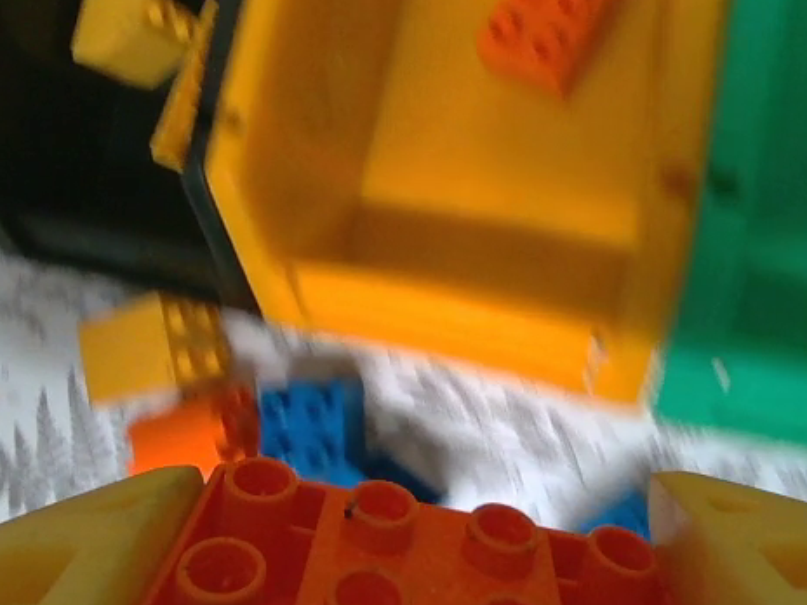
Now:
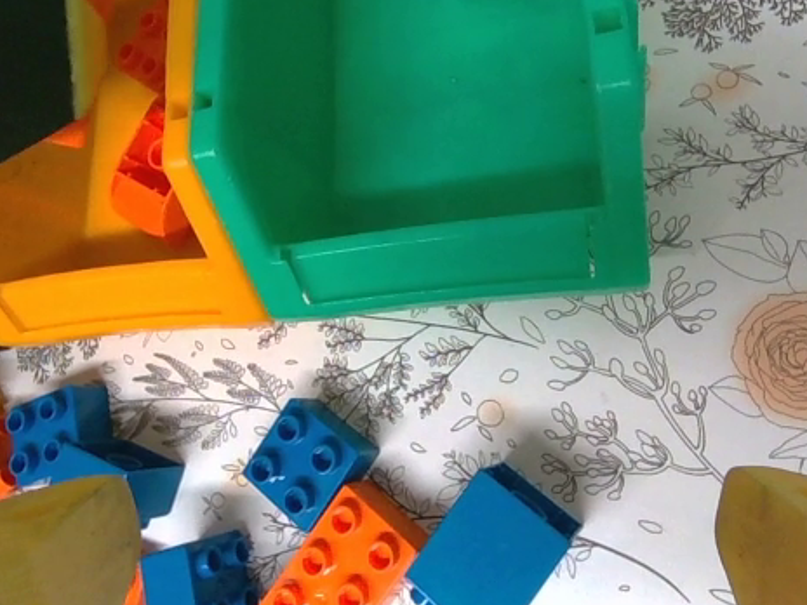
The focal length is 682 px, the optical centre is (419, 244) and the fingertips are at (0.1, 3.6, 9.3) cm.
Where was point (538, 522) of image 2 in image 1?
out of view
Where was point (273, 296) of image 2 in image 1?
[673, 392]
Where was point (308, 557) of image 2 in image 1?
out of view
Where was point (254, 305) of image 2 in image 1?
[633, 388]
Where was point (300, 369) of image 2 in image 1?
[616, 440]
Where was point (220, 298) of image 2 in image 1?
[590, 366]
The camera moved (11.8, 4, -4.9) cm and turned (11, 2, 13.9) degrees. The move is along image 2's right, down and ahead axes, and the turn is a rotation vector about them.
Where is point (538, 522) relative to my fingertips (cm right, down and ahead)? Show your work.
Same point in image 1: out of view, so can't triangulate
Depth ≈ 18.5 cm
Right of the camera = (x - centre x) · depth / focal length = (538 - 419) · 18.5 / 682 = 3.2 cm
Down from the camera = (y - centre y) · depth / focal length = (522 - 244) · 18.5 / 682 = 7.5 cm
From the fingertips = (right, down, depth) - fingertips = (3.2, 7.5, 18.5) - (0.1, 3.6, 9.3) = (3.1, 3.9, 9.2) cm
Is that point where the fingertips would close? no
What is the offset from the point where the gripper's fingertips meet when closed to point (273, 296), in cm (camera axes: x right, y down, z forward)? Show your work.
Same point in image 1: (673, 392)
Lens distortion: small
Corrected for the turn = (673, 392) rotated by (-11, -2, -13.9) degrees = (704, 465)
Parallax in x = 704 - 273 = 431 px
Pixels from centre = 704 - 419 = 285 px
Depth = (focal length · move right - pixels from centre · move ahead) / parallax = (682 · 11.8 - 285 · (-4.9)) / 431 = (8047.6 - (-1396.5)) / 431 = 9444.1 / 431 = 21.9 cm
Right of the camera = (x - centre x) · depth / focal length = (273 - 419) · 21.9 / 682 = -4.7 cm
Down from the camera = (y - centre y) · depth / focal length = (296 - 244) · 21.9 / 682 = 1.7 cm
From the fingertips = (right, down, depth) - fingertips = (-4.7, 1.7, 21.9) - (0.1, 3.6, 9.3) = (-4.8, -1.9, 12.6) cm
Is that point where the fingertips would close? no
